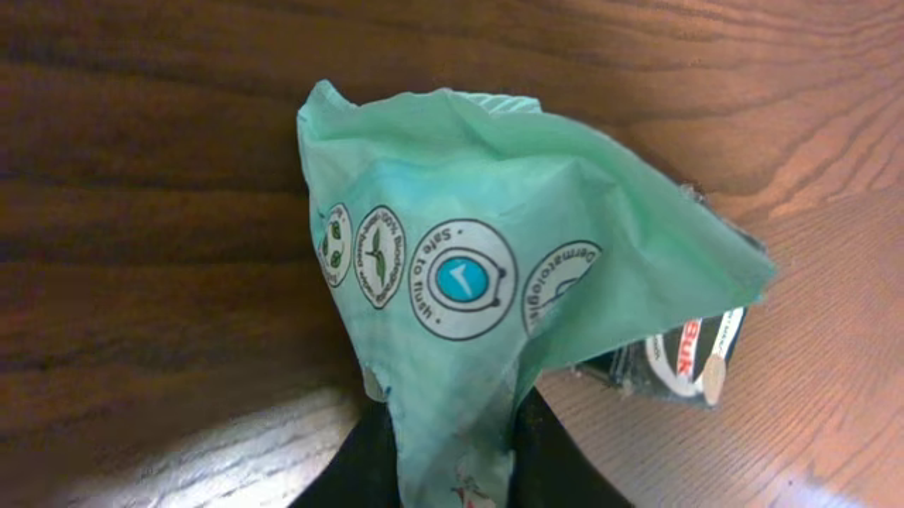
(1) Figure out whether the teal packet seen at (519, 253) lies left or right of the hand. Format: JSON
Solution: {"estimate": "right"}
